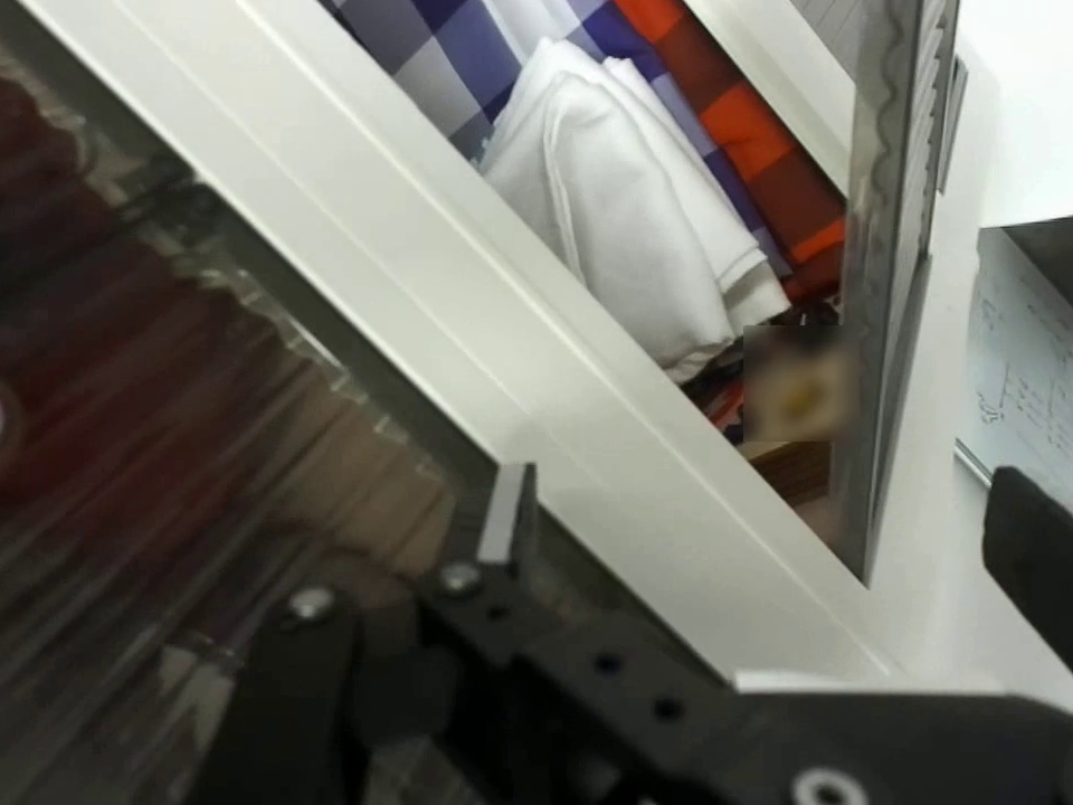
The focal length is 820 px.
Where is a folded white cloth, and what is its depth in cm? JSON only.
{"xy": [625, 201], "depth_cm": 37.5}
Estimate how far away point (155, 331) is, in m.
0.15
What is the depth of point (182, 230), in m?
0.16
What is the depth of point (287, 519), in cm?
14.9
